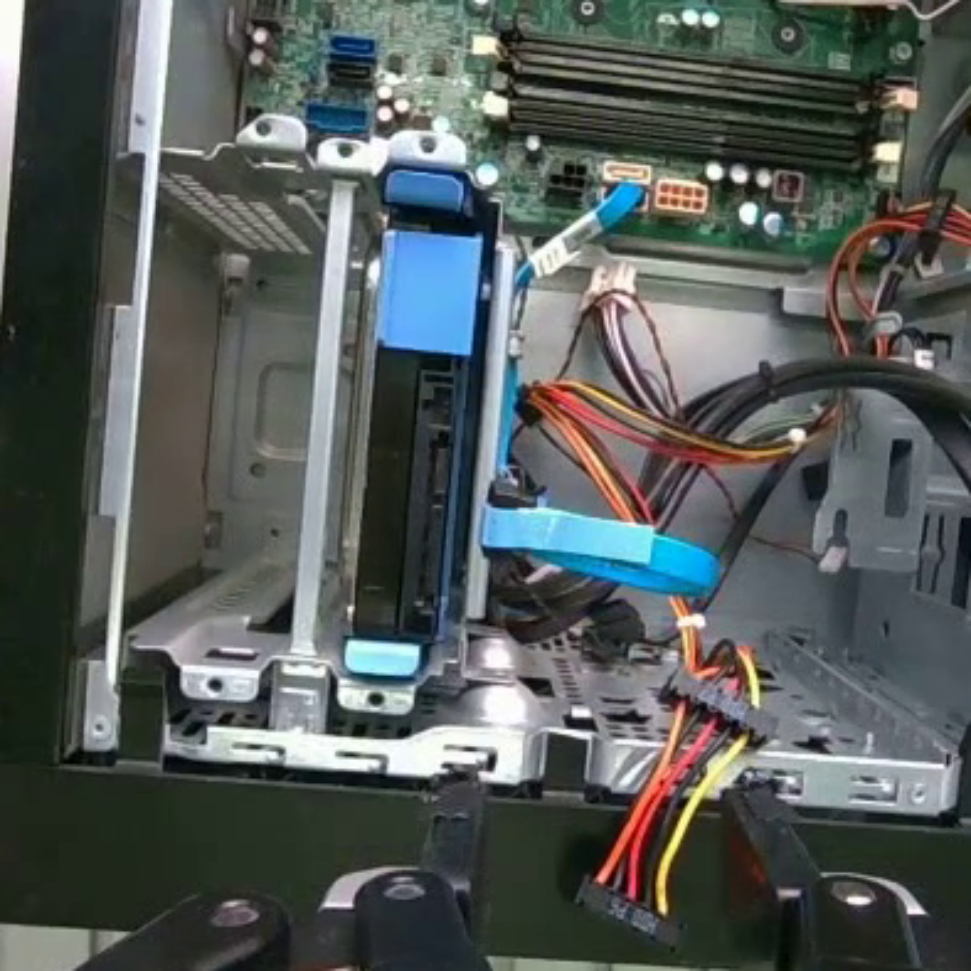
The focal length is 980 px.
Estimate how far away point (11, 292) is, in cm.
19.5
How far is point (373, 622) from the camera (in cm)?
22.3
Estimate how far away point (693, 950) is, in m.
0.211
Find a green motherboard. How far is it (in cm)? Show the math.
Location: (568, 16)
Endpoints: (250, 9), (912, 70)
Size in pixels = sqrt((912 - 250)^2 + (70 - 9)^2) = 665 px
Physical size ≈ 24.1 cm
Depth = focal length * physical size / size in pixels = 980 * 24.1 / 665 = 35.5 cm
